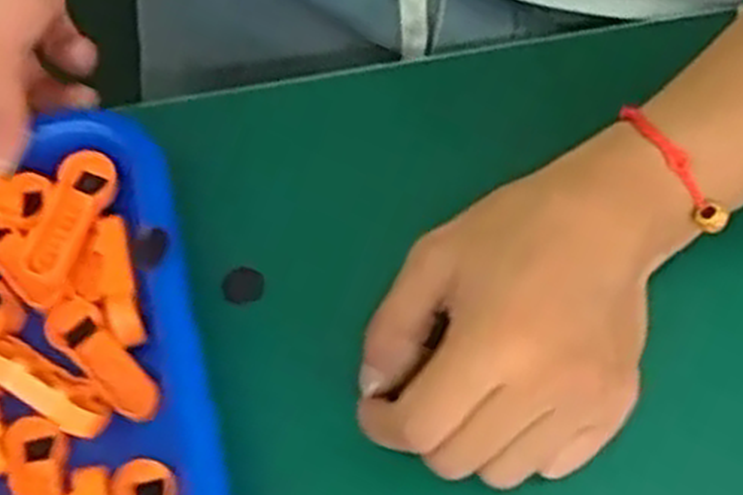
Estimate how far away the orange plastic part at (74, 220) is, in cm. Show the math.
Endpoints: (102, 153), (27, 303)
Real span: about 5.9 cm
Span in the image = sqrt((102 - 27)^2 + (303 - 153)^2) = 168 px
Focal length: about 1030 px
Distance from the camera = focal length * real span / span in the image = 1030 * 5.9 / 168 = 36.2 cm
